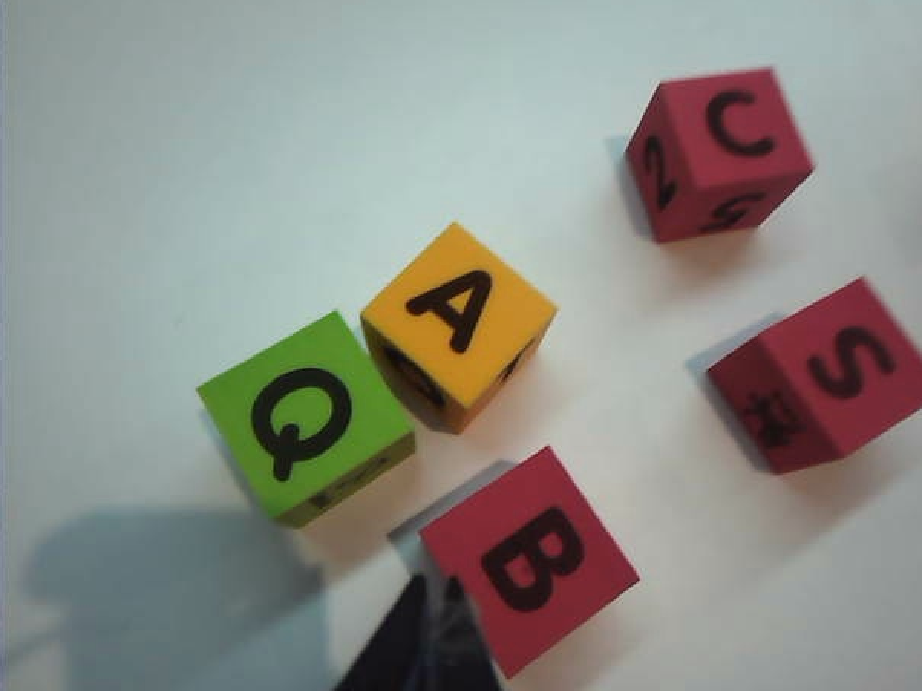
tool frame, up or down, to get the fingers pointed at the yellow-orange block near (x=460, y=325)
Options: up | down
down

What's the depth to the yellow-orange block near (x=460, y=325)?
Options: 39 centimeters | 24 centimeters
24 centimeters

